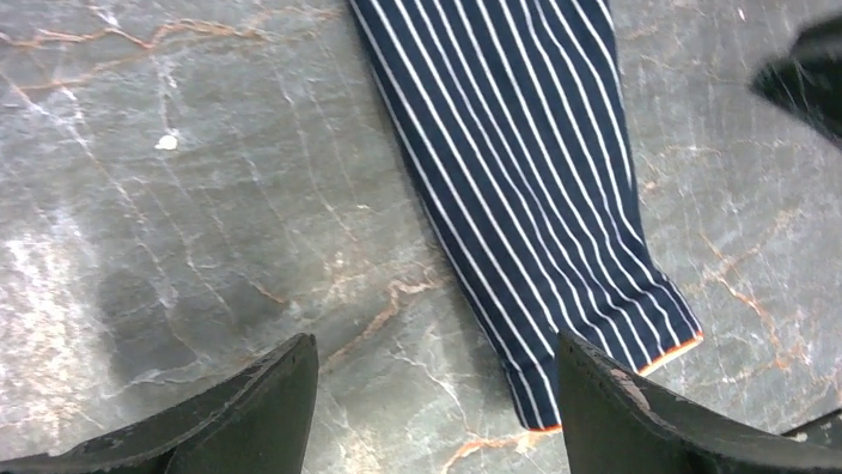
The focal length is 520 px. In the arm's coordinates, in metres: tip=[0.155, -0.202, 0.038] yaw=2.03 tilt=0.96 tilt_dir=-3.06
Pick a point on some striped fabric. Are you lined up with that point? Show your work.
Striped fabric: at (494, 61)
Spot straight below the gripper: (393, 335)
Gap right in the picture: about 0.036 m
Gap up in the picture: about 0.097 m
Picture right, in the arm's axes = (cos(yaw), sin(yaw)) = (cos(2.03), sin(2.03)) = (-0.443, 0.896)
Picture up, in the arm's axes = (-sin(yaw), cos(yaw)) = (-0.896, -0.443)
Move = gap right * picture right + gap up * picture up = 0.036 * (-0.443, 0.896) + 0.097 * (-0.896, -0.443) = (-0.103, -0.011) m
New position = tip + move = (0.155, -0.202) + (-0.103, -0.011) = (0.052, -0.213) m
Distance to move = sqrt((-0.103)^2 + (-0.011)^2) = 0.104 m
Lined up (within 0.02 m)? 0.104 >= 0.02, so no
